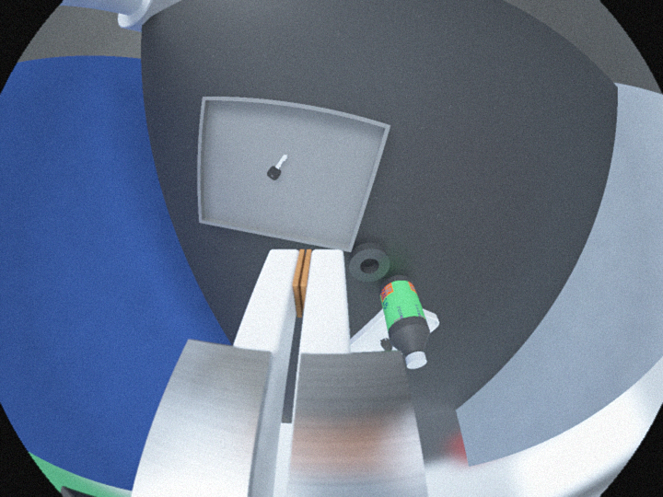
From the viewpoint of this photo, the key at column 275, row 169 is 0.298 m away.
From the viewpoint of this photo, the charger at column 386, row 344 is 0.494 m away.
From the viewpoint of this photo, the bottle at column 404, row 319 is 0.322 m away.
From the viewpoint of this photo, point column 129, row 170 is 0.346 m away.
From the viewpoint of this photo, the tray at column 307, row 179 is 0.310 m away.
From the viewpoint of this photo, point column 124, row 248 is 0.349 m away.
